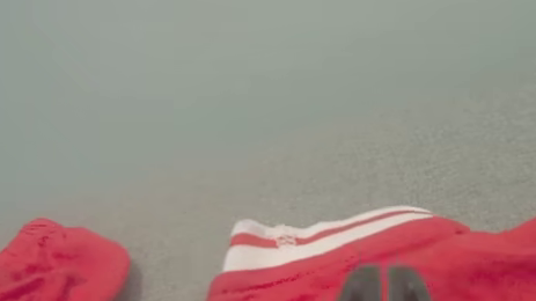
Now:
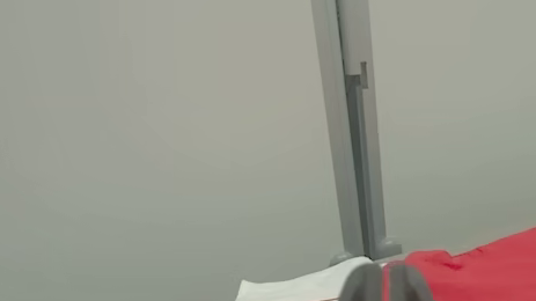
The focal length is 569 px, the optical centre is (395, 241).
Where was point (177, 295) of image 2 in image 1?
[375, 101]
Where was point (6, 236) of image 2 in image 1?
[207, 35]
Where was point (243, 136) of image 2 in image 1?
out of view
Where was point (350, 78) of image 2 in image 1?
out of view
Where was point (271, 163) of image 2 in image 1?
out of view
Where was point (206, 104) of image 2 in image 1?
out of view
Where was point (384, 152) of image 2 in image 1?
out of view
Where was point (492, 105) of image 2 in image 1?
out of view
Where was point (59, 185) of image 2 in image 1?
out of view
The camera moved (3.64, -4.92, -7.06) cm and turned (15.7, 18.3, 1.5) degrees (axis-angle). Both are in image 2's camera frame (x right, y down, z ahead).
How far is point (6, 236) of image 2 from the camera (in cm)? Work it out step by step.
In image 1: (207, 35)
Lens distortion: too large to triangulate
Depth: about 64.2 cm
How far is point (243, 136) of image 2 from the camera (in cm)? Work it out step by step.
In image 1: out of view, so can't triangulate
Depth: about 70.8 cm
